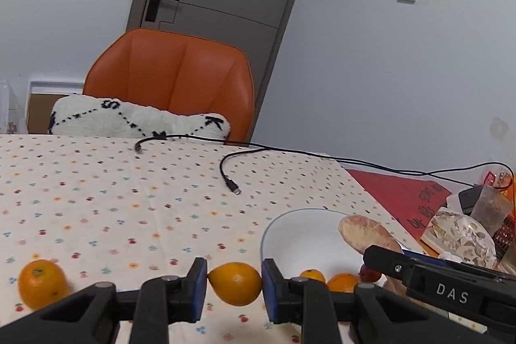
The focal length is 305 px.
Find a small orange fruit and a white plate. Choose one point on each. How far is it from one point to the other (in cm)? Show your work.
Small orange fruit: at (235, 283), depth ~ 13.6 cm
White plate: at (296, 244), depth ~ 30.4 cm
Offset in the image plane ~ 6.2 cm
Depth offset = 30.4 - 13.6 = 16.8 cm
Straight-line distance = sqrt(offset in the image plane**2 + depth offset**2) = sqrt(6.2**2 + 16.8**2) = 17.9 cm
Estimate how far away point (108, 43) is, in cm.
133.7
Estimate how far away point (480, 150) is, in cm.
68.2
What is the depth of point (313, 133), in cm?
141.0
